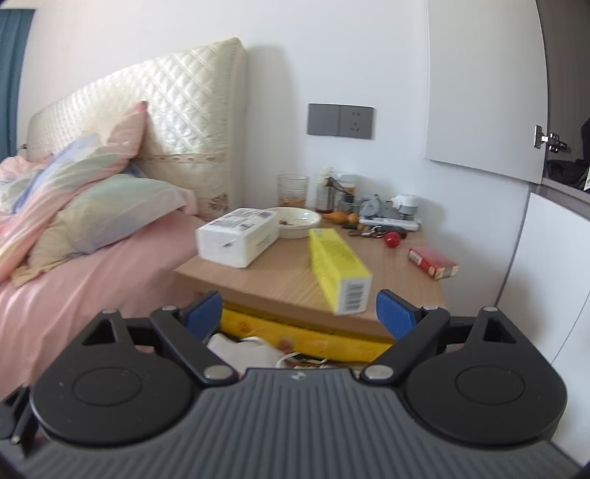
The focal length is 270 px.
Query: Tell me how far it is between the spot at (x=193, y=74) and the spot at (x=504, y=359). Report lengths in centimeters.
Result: 83.9
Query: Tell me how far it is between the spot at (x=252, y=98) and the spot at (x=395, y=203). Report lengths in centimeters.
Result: 50.4
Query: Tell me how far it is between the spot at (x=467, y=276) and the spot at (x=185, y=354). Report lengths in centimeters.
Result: 79.6
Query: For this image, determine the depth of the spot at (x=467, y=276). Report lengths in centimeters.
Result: 66.7
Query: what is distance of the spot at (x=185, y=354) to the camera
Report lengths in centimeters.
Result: 6.1
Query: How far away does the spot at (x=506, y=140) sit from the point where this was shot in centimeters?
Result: 50.2
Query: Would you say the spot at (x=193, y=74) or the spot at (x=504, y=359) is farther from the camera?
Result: spot at (x=193, y=74)
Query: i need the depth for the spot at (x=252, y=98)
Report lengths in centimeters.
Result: 73.4
